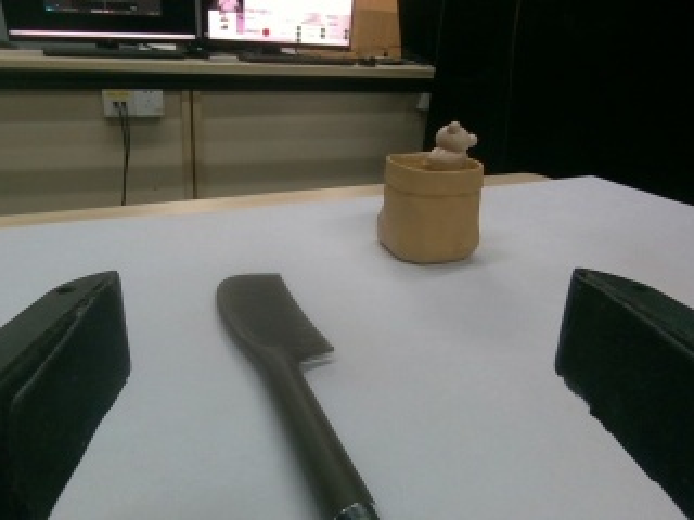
Q: Seen from the camera, does reaching the comb from its left put the hand between the cup and the comb?
A: no
Q: Sorting by position in the frame with the lowest in the image listed first, which of the cup or the comb comes first?
A: the comb
Q: If the cup and the comb traded places in a tray, with the cup moving to where the comb is, which way in the image would the cup move, right or left?
A: left
Q: Compared with the comb, does the cup have more room between it and the photo's bottom edge?
A: yes
